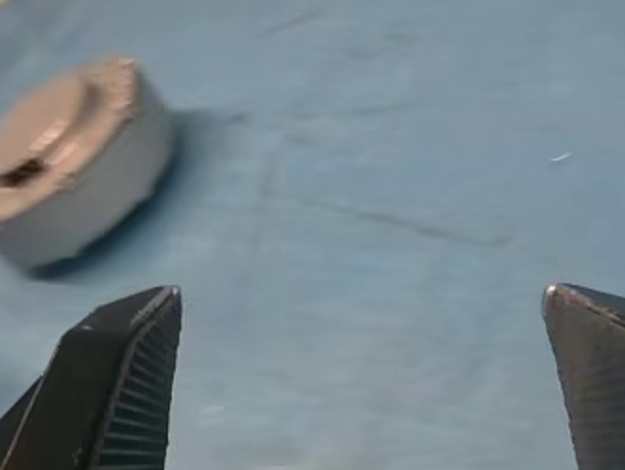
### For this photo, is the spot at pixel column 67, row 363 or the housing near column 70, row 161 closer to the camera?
Out of the spot at pixel column 67, row 363 and the housing near column 70, row 161, closest to the camera is the spot at pixel column 67, row 363.

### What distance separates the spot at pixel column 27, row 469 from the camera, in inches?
From where the picture was taken, the spot at pixel column 27, row 469 is about 2.5 in away.

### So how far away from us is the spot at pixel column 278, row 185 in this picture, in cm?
Along the camera's viewing axis, the spot at pixel column 278, row 185 is 27.1 cm out.

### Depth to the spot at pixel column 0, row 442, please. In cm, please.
The distance from the camera to the spot at pixel column 0, row 442 is 6.7 cm.

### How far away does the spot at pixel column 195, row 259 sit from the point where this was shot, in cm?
The spot at pixel column 195, row 259 has a depth from the camera of 26.7 cm.

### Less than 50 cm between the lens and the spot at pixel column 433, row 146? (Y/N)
Y

